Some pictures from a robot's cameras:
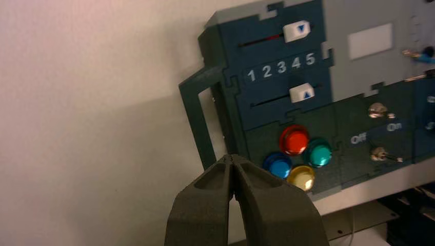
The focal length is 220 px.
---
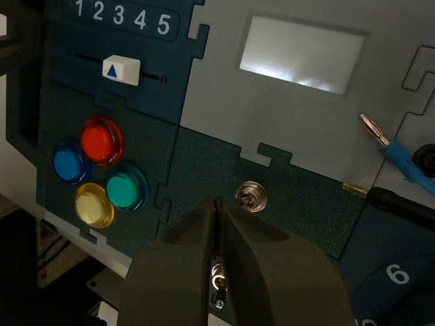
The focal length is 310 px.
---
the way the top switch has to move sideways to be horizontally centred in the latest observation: right.
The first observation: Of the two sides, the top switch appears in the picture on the right.
